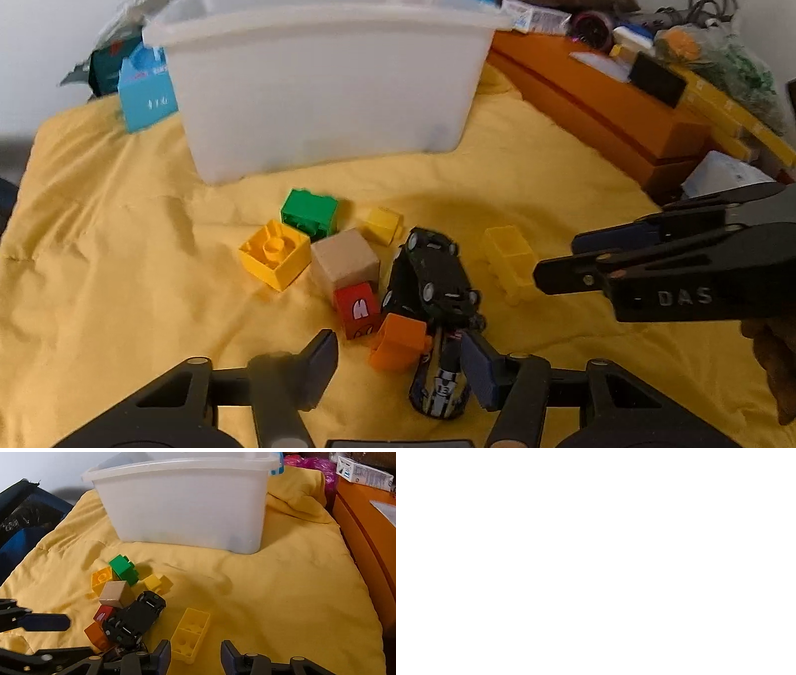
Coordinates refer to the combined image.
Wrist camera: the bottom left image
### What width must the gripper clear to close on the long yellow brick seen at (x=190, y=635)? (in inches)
1.1 in

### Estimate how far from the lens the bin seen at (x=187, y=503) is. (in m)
0.246 m

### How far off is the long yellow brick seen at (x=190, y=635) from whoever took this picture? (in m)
0.188 m

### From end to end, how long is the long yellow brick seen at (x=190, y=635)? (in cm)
5.2 cm

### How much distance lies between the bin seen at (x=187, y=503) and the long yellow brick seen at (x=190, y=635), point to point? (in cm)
15.9 cm

